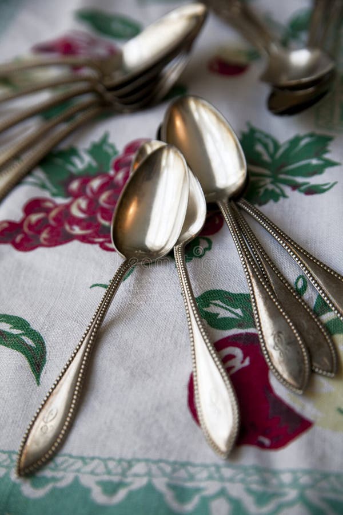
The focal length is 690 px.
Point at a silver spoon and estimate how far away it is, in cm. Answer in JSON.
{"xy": [136, 244], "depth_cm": 26.7}
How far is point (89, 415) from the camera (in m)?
0.228
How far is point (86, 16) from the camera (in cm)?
39.2
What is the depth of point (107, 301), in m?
0.250
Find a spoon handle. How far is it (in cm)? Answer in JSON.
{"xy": [64, 391], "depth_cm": 23.2}
